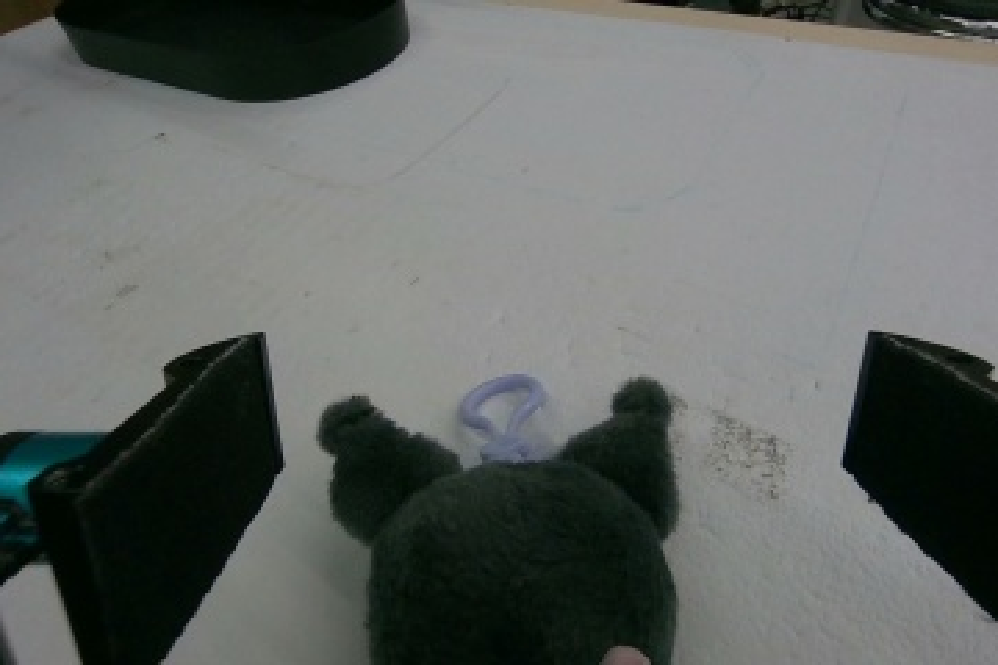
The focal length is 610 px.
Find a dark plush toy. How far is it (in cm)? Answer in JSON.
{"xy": [522, 577], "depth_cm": 10.9}
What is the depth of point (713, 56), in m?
0.356
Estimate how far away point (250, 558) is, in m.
0.169
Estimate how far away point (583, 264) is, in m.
0.240
